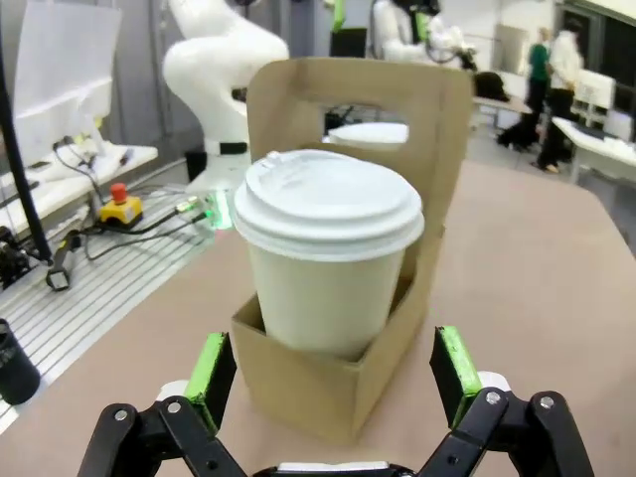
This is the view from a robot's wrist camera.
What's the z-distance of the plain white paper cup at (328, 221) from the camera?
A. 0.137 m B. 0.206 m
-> A
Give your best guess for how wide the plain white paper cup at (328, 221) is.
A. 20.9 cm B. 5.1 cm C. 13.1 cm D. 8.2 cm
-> D
